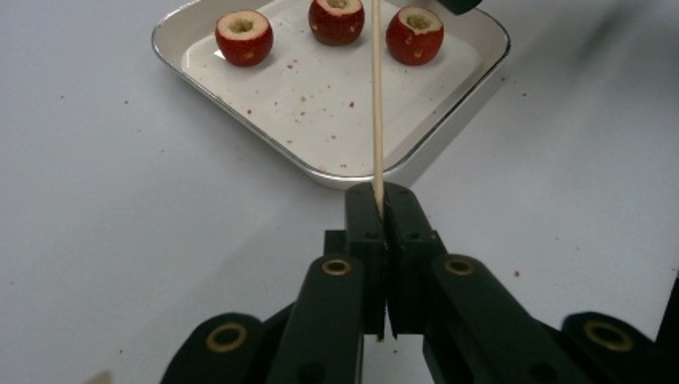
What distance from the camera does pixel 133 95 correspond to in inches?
6.99

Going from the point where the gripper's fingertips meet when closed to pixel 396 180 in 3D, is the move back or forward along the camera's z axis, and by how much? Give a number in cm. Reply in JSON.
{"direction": "forward", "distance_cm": 4.5}

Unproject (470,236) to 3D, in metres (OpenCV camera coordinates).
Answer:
(0.055, 0.018, 0.146)

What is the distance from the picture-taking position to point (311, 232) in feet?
0.47

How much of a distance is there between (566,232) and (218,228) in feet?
0.48

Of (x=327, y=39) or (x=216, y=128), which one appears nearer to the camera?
(x=216, y=128)

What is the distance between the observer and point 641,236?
0.490 feet

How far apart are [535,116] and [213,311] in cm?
18.3

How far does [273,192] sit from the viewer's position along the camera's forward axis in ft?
0.50

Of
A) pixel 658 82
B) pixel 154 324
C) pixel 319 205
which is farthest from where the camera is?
pixel 658 82

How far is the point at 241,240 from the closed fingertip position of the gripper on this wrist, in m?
0.06

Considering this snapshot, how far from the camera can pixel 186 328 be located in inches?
4.77

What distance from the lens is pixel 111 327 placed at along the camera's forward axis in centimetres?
12.0

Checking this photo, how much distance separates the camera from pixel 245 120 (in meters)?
0.15

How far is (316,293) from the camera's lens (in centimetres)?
6.2

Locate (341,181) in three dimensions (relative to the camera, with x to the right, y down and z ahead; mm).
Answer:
(1, -4, 137)

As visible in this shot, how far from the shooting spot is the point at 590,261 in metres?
0.14

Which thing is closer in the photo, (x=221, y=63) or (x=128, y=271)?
(x=128, y=271)

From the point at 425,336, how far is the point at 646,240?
0.14 m

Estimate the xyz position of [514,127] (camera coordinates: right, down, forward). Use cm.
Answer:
(9.1, -3.4, 18.0)

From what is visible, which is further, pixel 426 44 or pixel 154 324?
pixel 426 44

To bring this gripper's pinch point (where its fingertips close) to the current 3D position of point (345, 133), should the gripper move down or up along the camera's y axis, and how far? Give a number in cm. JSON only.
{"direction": "up", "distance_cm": 3.6}

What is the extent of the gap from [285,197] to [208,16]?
12.5 centimetres

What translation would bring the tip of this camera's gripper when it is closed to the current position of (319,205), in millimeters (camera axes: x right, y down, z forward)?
(-18, -2, 36)

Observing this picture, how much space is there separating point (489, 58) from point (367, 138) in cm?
9.4

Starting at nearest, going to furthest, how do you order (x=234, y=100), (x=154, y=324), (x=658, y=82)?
(x=154, y=324) → (x=234, y=100) → (x=658, y=82)

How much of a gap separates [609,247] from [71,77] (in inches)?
10.70
